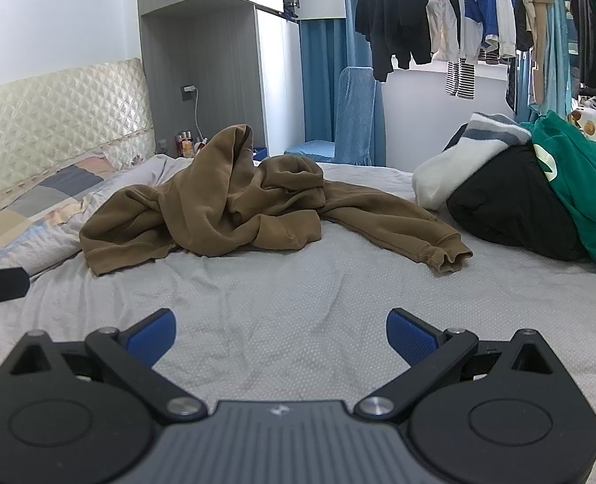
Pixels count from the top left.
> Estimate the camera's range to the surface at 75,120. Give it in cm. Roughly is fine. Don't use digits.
one hundred five centimetres
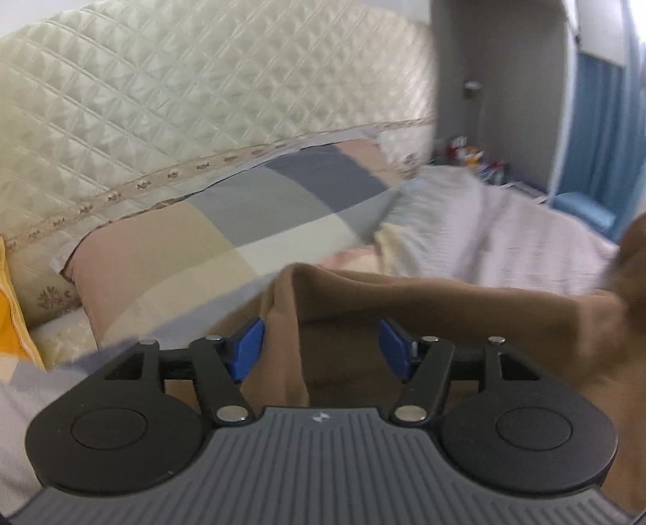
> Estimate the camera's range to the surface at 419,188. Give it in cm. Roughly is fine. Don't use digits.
fifty-four centimetres
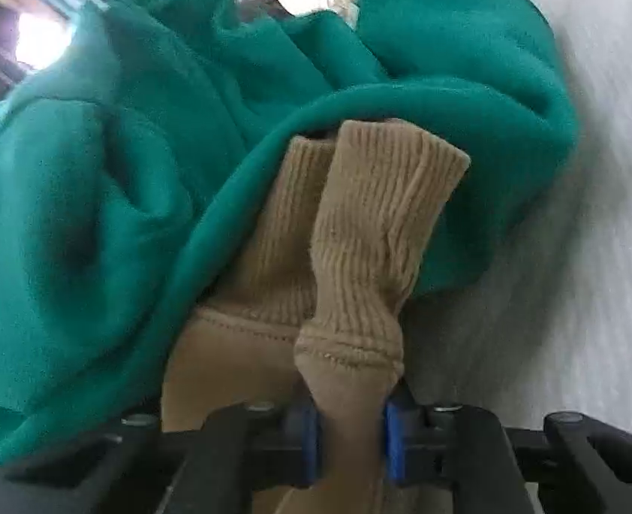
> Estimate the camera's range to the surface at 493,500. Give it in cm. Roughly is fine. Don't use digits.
six centimetres
